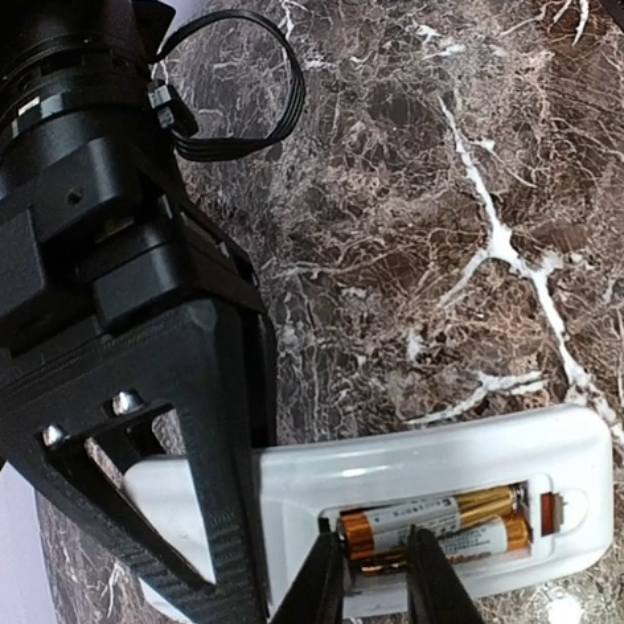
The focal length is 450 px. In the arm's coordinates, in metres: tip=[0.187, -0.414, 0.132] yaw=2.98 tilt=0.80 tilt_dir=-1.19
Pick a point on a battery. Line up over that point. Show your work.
Battery: pixel (504, 534)
Where the gripper would land: (376, 548)
Error right in the picture ≈ 0.024 m
Error up in the picture ≈ 0.000 m
Picture right, in the arm's axes = (cos(yaw), sin(yaw)) = (cos(2.98), sin(2.98)) = (-0.987, 0.161)
Picture up, in the arm's axes = (-sin(yaw), cos(yaw)) = (-0.161, -0.987)
Move = error right * picture right + error up * picture up = 0.024 * (-0.987, 0.161) + 0.000 * (-0.161, -0.987) = (-0.024, 0.004) m
Target = tip + move = (0.187, -0.414) + (-0.024, 0.004) = (0.163, -0.410) m
Length of the move = sqrt((-0.024)^2 + 0.004^2) = 0.024 m
Lined up before moving (within 0.02 m)? 0.024 >= 0.02, so no
